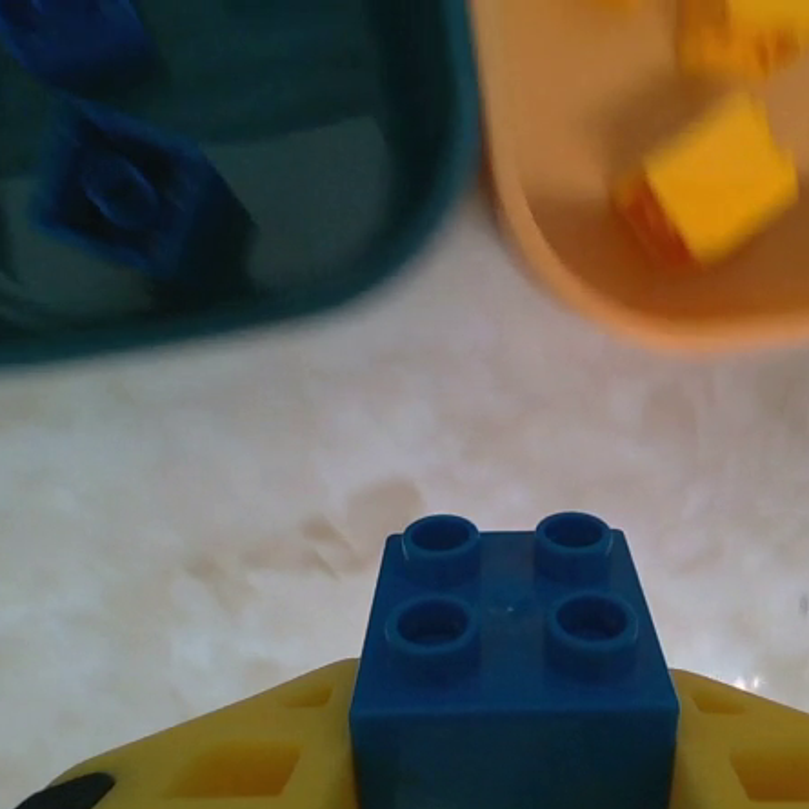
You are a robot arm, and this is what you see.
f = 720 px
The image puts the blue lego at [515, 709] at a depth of 0.067 metres.
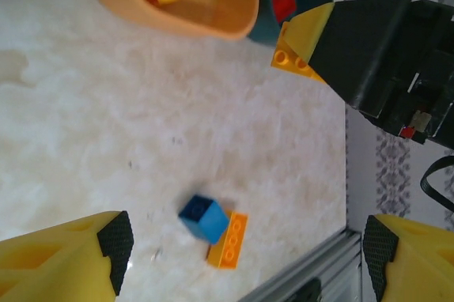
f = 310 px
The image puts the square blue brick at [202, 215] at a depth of 0.315 metres.
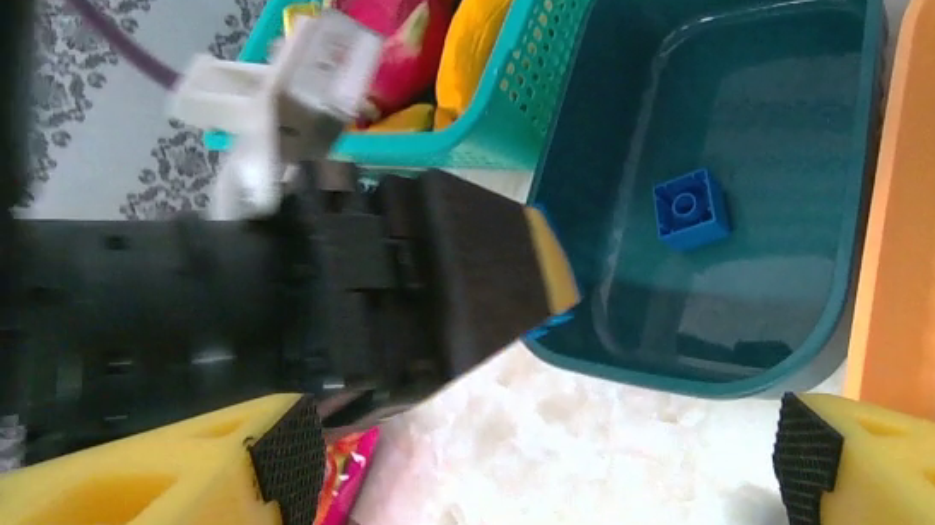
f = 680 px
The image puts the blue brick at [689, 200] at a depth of 0.351 metres.
